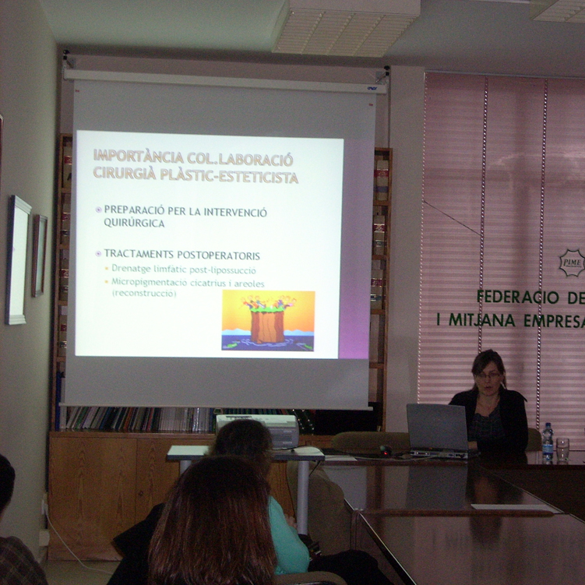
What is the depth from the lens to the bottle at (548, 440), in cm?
755.6
